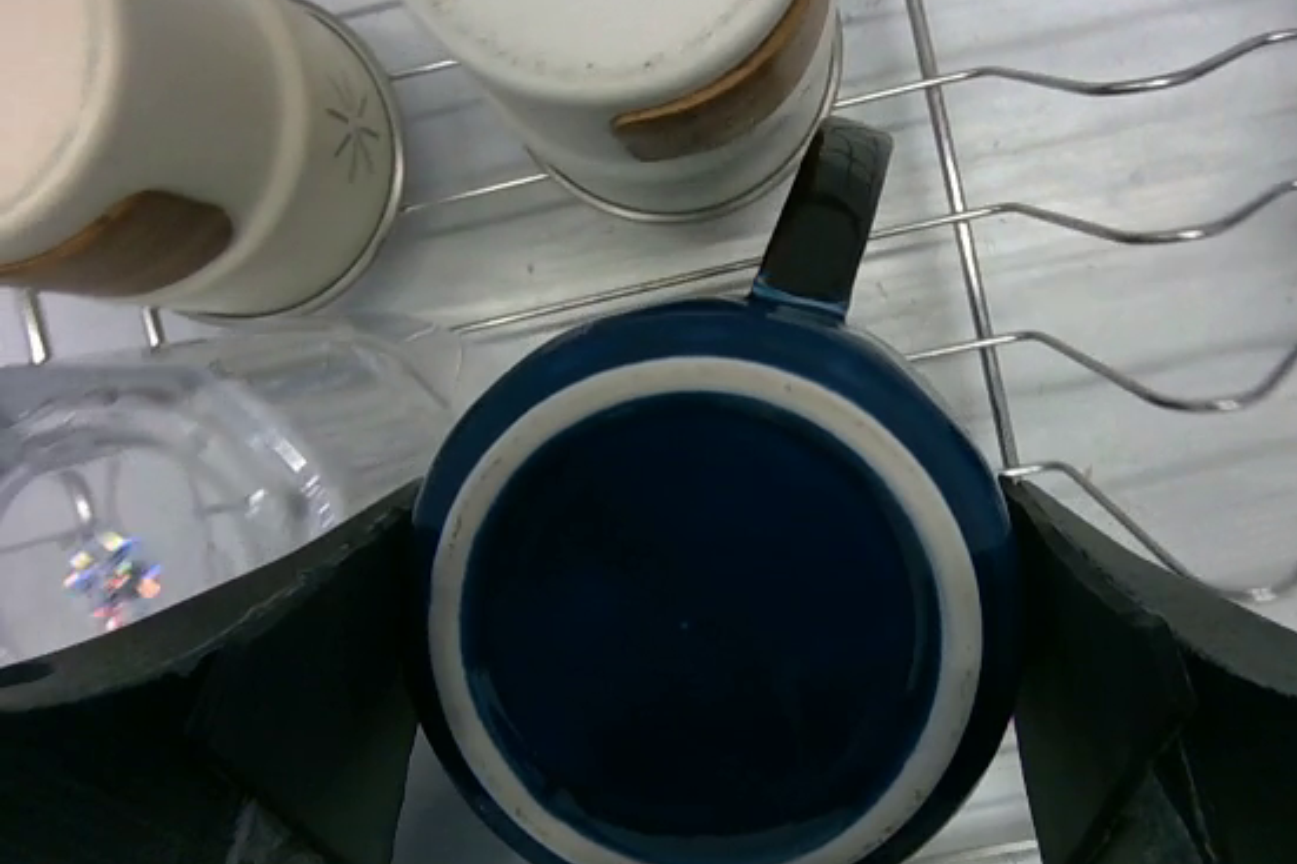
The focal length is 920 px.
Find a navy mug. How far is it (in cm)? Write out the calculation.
Pixel: (719, 615)
Edges: (417, 640), (985, 462)
Span in the image = √((985 - 417)² + (640 - 462)²) = 595 px
True span ≈ 7.5 cm
Distance = focal length × true span / span in the image = 920 × 7.5 / 595 = 11.6 cm
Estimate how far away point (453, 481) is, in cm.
11.3
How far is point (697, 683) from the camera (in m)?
0.111
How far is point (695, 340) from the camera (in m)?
0.109
